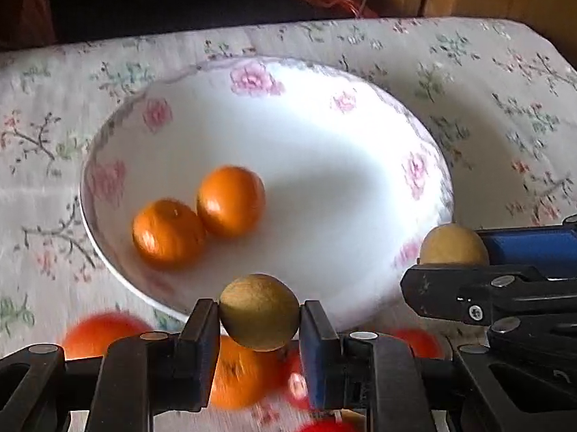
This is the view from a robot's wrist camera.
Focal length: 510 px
Operator: To place the mandarin seen at (169, 232) at the large red fruit seen at (89, 340), would a person move it down or up in the picture?
Robot: down
Operator: Is the plate seen at (358, 183) down or up from the large red fruit seen at (89, 340), going by the image?
Robot: up
Operator: Is the gripper opening of 0.055 m wide enough to fit around the mandarin seen at (169, 232)? (yes/no)
Robot: yes
